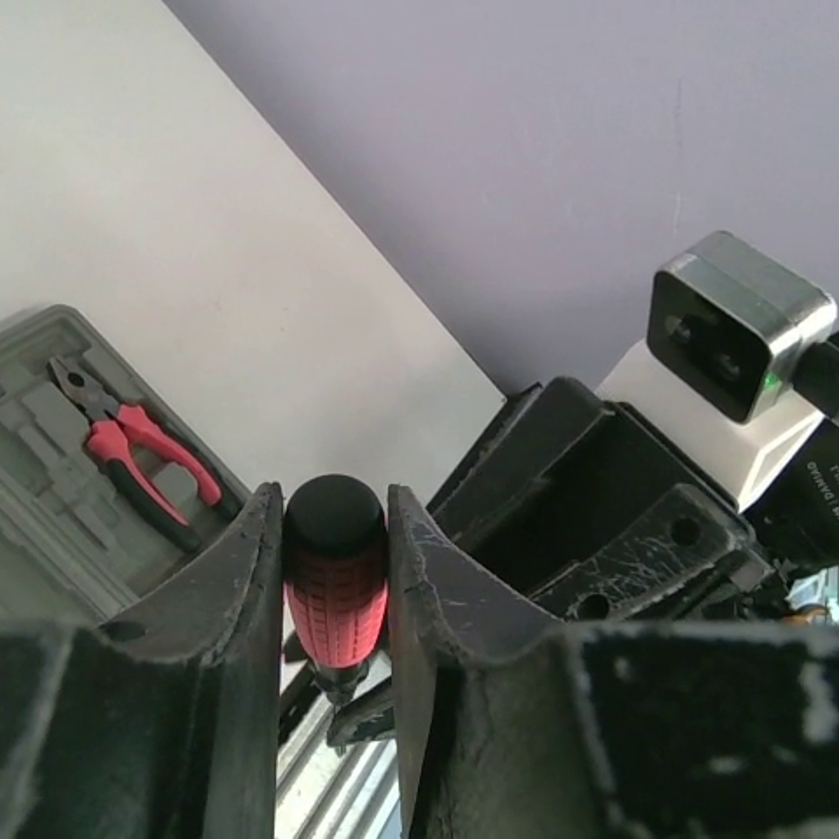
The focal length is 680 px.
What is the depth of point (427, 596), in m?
0.09
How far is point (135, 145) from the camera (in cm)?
61.1
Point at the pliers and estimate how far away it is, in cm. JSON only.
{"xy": [119, 427], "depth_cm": 45.6}
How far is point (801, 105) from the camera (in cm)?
54.7
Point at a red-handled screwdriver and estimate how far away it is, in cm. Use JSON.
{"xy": [336, 542], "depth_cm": 12.6}
